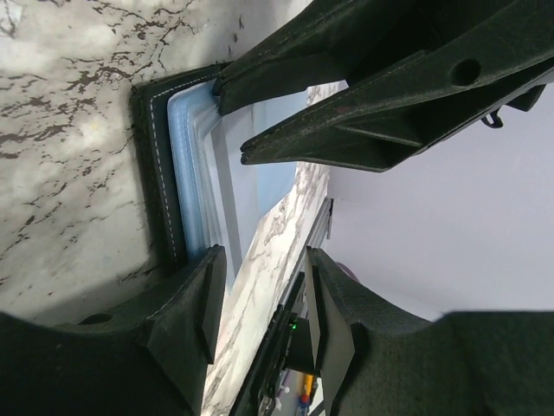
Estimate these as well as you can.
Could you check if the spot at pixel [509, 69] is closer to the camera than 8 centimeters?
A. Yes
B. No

B

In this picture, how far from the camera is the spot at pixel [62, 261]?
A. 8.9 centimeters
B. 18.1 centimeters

A

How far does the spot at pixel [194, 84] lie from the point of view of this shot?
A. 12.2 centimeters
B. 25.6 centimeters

A

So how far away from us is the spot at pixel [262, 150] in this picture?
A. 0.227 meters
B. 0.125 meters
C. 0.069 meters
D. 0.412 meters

B

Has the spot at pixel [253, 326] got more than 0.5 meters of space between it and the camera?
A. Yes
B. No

B

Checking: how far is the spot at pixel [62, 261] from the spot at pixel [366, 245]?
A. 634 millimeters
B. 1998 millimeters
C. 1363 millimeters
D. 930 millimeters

A

